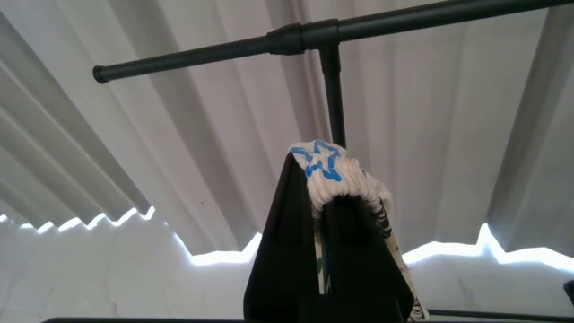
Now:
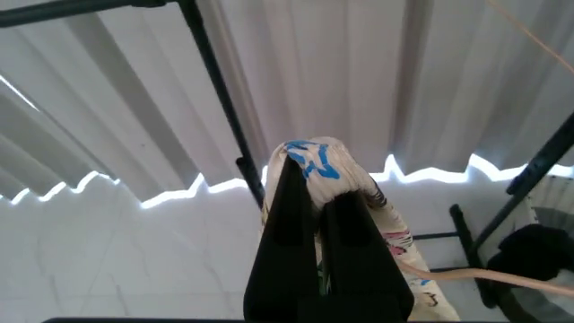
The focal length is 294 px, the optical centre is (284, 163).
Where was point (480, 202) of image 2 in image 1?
out of view
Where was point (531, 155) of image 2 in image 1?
out of view
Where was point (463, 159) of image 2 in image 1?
out of view
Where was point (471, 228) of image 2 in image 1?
out of view
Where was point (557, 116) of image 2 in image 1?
out of view
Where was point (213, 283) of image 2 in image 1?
out of view
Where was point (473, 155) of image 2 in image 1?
out of view
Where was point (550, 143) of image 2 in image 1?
out of view
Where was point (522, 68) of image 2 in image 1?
out of view
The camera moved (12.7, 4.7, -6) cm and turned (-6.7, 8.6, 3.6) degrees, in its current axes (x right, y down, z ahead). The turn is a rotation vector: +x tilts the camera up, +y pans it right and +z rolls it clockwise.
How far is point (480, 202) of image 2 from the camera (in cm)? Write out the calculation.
Same point in image 1: out of view, so can't triangulate
Depth by eye ~ 126.8 cm
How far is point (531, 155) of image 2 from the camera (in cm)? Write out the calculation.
Same point in image 1: out of view, so can't triangulate
Depth by eye ~ 115.8 cm
